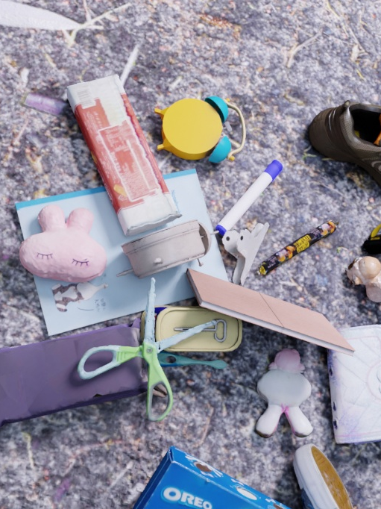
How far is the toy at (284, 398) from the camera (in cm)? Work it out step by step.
Opposite edges: (294, 348), (295, 435)
Physical size ≈ 11.7 cm
Size in the image = sqrt((295 - 294)^2 + (435 - 348)^2) = 87 px
Focal length ≈ 680 px
Depth = focal length * physical size / size in the image = 680 * 11.7 / 87 = 91.4 cm
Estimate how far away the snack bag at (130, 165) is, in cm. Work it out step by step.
Opposite edges: (90, 80), (152, 229)
Physical size ≈ 21.9 cm
Size in the image = sqrt((152 - 90)^2 + (229 - 80)^2) = 161 px
Depth = focal length * physical size / size in the image = 680 * 21.9 / 161 = 92.5 cm
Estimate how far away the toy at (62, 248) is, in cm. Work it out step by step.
Opposite edges: (19, 253), (105, 253)
Physical size ≈ 11.0 cm
Size in the image = 105 - 19 = 86 px
Depth = focal length * physical size / size in the image = 680 * 11.0 / 86 = 87.0 cm
